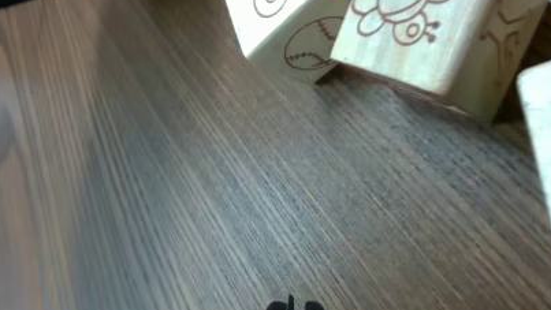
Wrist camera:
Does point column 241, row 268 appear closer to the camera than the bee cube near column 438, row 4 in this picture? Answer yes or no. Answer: No
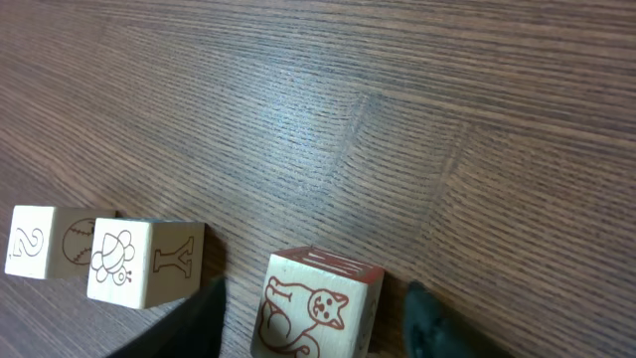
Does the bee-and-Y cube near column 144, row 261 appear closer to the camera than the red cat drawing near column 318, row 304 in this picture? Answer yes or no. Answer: No
